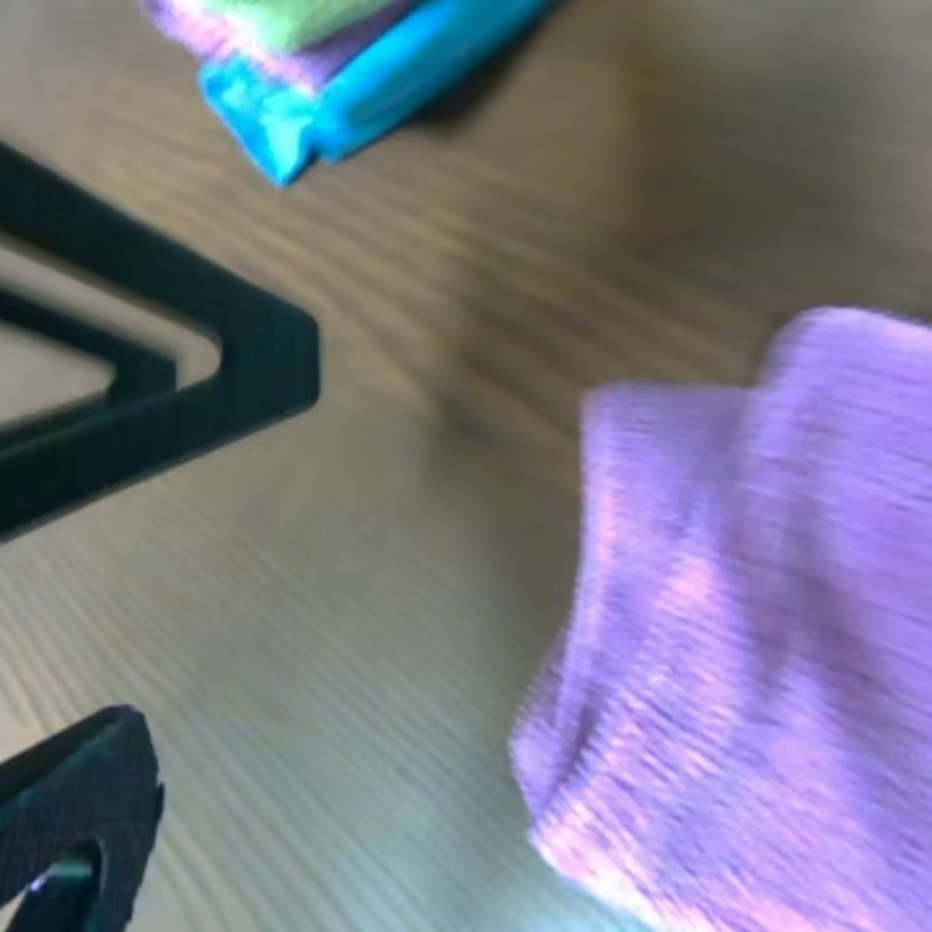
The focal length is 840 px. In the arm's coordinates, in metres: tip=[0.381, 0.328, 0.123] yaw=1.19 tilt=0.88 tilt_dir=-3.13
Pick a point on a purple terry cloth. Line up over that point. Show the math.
Purple terry cloth: pixel (920, 532)
Where the gripper would land: (717, 778)
Gap right in the picture ≈ 0.042 m
Gap up in the picture ≈ 0.046 m
Picture right, in the arm's axes = (cos(yaw), sin(yaw)) = (cos(1.19), sin(1.19)) = (0.372, 0.928)
Picture up, in the arm's axes = (-sin(yaw), cos(yaw)) = (-0.928, 0.372)
Move = gap right × picture right + gap up × picture up = 0.042 × (0.372, 0.928) + 0.046 × (-0.928, 0.372) = (-0.027, 0.056) m
New position = tip + move = (0.381, 0.328) + (-0.027, 0.056) = (0.354, 0.384) m
Length of the move = √((-0.027)² + 0.056²) = 0.062 m
Already lined up (within 0.02 m)? 0.062 ≥ 0.02, so no
